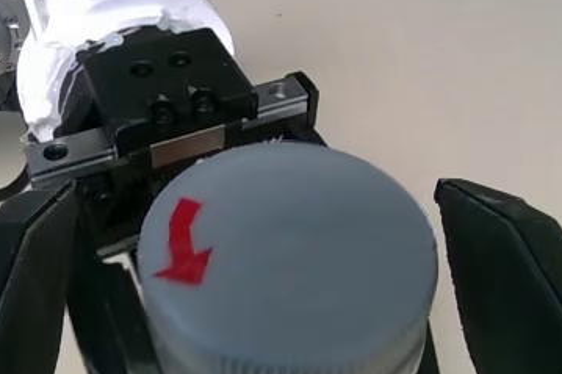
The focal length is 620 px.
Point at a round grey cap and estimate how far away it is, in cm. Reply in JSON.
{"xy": [290, 260], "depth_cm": 11.1}
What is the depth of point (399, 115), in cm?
41.1
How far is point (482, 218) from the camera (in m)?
0.103
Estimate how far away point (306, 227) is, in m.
0.116
